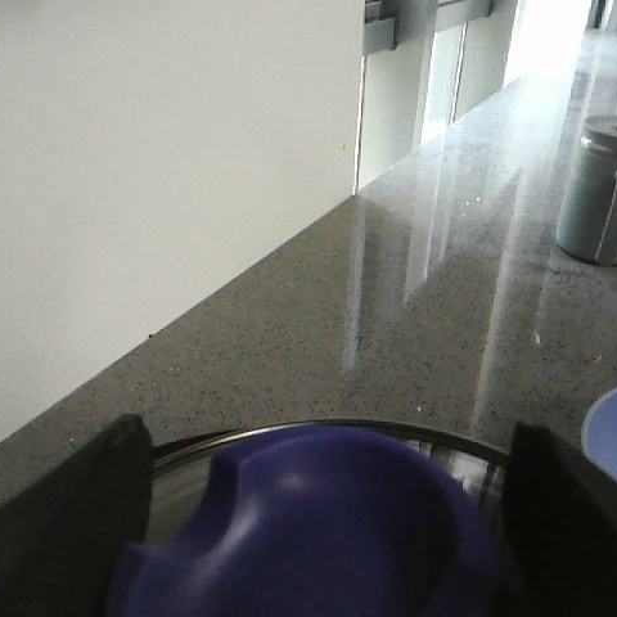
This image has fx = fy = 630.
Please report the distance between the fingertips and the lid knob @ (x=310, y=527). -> About 1.2 cm.
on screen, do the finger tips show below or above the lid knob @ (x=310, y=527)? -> Above.
